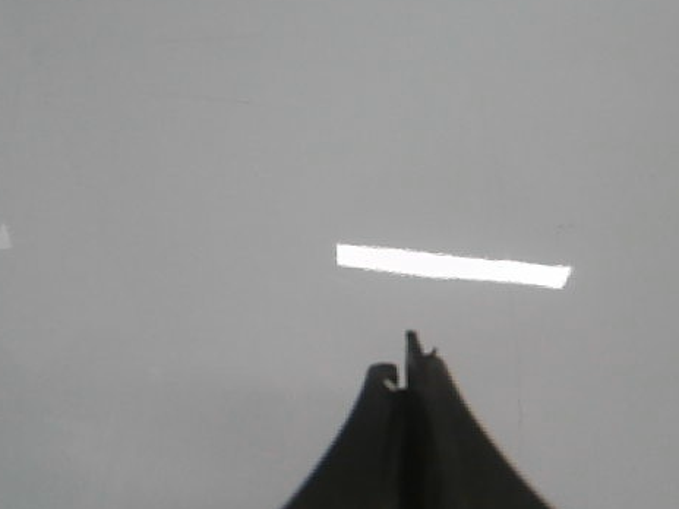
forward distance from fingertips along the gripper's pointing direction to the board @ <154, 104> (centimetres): 28
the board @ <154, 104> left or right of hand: left
